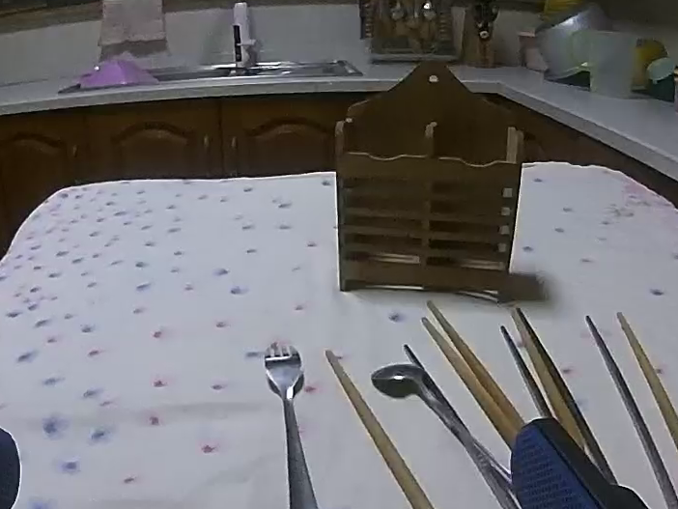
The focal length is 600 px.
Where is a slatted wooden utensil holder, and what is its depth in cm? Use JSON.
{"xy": [432, 215], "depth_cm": 44.9}
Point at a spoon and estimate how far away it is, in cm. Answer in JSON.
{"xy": [399, 381], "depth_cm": 36.6}
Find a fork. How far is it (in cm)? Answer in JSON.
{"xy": [281, 363], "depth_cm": 38.9}
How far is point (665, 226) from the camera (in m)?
0.572
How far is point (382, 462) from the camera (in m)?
0.300
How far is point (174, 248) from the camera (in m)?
0.582
